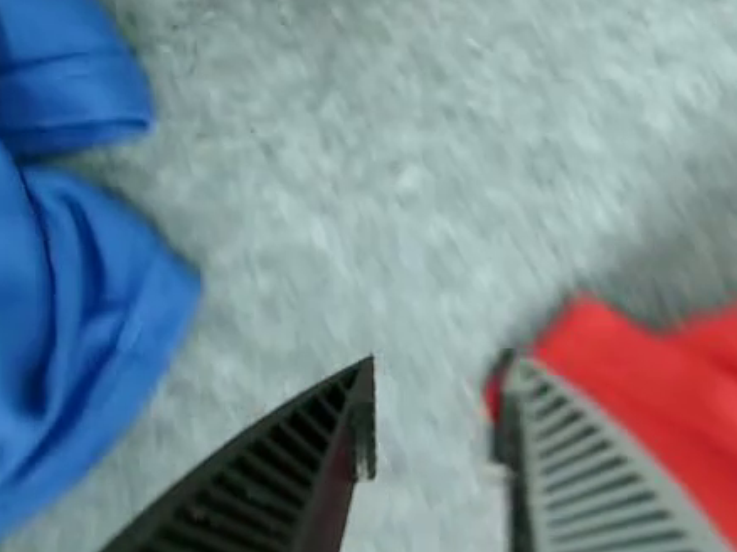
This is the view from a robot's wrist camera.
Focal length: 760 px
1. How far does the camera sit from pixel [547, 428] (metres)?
0.108 metres
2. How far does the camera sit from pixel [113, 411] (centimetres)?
19.0 centimetres
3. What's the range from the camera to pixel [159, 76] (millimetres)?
195 millimetres
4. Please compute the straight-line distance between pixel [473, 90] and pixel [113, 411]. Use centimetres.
12.1 centimetres
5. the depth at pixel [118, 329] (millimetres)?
188 millimetres
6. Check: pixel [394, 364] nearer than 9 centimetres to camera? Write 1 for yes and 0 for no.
0
